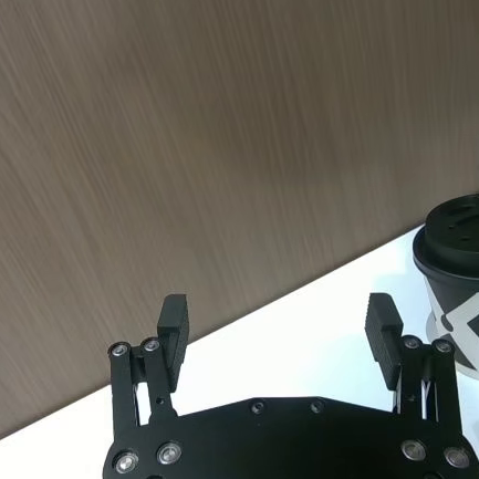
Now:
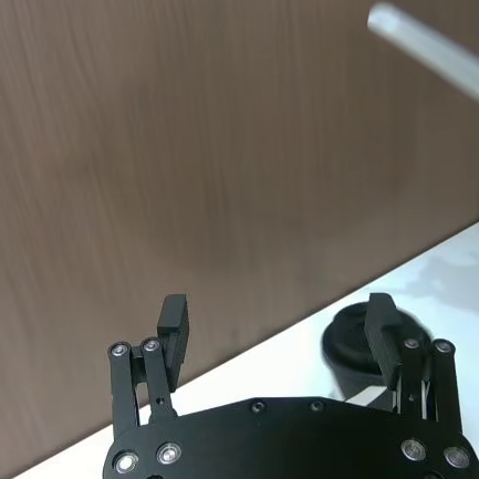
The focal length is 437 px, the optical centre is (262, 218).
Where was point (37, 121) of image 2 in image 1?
[68, 10]
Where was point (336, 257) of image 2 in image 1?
[436, 164]
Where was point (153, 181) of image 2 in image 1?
[206, 77]
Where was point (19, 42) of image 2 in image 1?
out of view
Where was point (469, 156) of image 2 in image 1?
out of view
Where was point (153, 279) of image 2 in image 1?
[218, 189]
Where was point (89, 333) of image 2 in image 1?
[155, 248]
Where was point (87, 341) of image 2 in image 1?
[155, 256]
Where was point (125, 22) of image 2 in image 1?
out of view
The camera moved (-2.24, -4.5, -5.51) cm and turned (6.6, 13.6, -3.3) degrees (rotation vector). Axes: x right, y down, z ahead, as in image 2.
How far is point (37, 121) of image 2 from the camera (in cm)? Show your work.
In image 1: (68, 10)
Lens distortion: small
Corrected for the turn = (68, 10) rotated by (-6.6, -13.6, 3.3) degrees = (-46, 30)
Shift in y = 30 − 121 = -91 px
Pixels from centre = 30 − 218 = -188 px
Depth = (focal length × move down − pixels from centre × move ahead) / shift = (437 × (-4.5) − (-188) × (-5.51)) / (-91) = (-1966.5 − 1035.88) / (-91) = -3002.38 / (-91) = 33.0 cm
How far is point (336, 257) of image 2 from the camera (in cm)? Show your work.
In image 1: (436, 164)
Lens distortion: small
Corrected for the turn = (436, 164) rotated by (-6.6, -13.6, 3.3) degrees = (325, 223)
Shift in y = 223 − 257 = -34 px
Pixels from centre = 223 − 218 = 5 px
Depth = (focal length × move down − pixels from centre × move ahead) / shift = (437 × (-4.5) − 5 × (-5.51)) / (-34) = (-1966.5 − (-27.55)) / (-34) = -1938.95 / (-34) = 57.0 cm
